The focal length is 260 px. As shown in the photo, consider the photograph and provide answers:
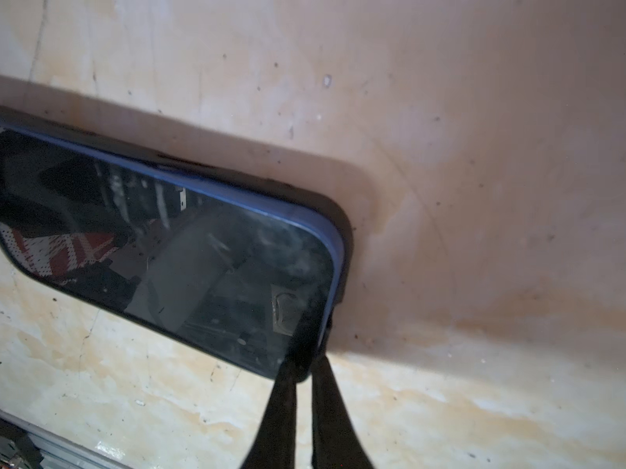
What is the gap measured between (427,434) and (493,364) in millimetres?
46

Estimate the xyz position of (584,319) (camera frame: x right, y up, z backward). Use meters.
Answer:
(0.072, -0.021, -0.073)

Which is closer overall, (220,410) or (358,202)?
(358,202)

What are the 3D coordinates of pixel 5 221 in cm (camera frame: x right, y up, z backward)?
(-12.2, 0.5, -9.9)

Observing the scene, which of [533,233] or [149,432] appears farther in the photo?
[149,432]

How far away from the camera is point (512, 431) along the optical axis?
98mm

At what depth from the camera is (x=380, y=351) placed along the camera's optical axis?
0.317 feet

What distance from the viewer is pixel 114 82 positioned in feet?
0.240

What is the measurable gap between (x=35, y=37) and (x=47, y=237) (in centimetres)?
6.4

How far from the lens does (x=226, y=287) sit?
85 millimetres

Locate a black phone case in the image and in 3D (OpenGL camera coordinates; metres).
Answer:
(342, 243), at (0.008, -0.002, -0.074)

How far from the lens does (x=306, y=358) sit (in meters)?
0.090

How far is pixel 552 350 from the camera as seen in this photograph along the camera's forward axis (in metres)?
0.080

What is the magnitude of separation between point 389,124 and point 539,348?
76 mm

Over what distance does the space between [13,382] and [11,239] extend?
7.74 inches

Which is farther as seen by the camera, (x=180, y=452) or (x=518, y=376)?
(x=180, y=452)

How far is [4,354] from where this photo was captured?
0.187m

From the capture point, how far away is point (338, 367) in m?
0.106
